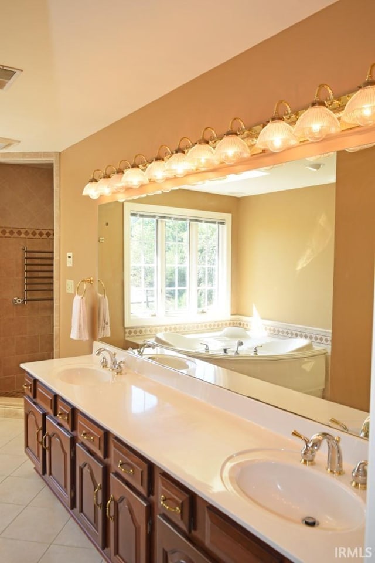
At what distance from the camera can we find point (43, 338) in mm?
4828

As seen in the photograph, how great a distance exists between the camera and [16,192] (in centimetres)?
460

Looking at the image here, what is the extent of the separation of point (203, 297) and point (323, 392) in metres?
0.85

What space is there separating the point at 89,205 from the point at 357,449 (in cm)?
251

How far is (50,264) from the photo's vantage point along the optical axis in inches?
188

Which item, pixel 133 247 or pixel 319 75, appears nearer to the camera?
pixel 319 75

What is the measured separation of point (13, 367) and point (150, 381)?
277 centimetres

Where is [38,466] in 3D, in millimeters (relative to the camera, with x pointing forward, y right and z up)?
(2676, -941, -1167)

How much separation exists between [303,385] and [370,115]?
1006 millimetres

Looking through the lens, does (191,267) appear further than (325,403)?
Yes

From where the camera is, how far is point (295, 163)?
1687mm

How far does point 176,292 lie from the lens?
2400mm

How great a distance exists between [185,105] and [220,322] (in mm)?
1153

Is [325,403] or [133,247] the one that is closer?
[325,403]

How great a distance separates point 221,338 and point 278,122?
3.46 ft

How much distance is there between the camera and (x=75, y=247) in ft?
11.4

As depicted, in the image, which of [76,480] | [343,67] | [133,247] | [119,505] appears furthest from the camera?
[133,247]

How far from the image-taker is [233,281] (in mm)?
2107

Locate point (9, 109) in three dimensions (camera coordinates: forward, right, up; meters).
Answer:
(2.70, -1.14, 1.09)

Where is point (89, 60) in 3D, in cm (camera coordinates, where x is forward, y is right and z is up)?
(200, -46, 104)

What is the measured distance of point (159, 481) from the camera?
5.03 ft

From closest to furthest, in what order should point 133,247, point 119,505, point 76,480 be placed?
point 119,505
point 76,480
point 133,247

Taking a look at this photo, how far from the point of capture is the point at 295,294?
5.85 feet
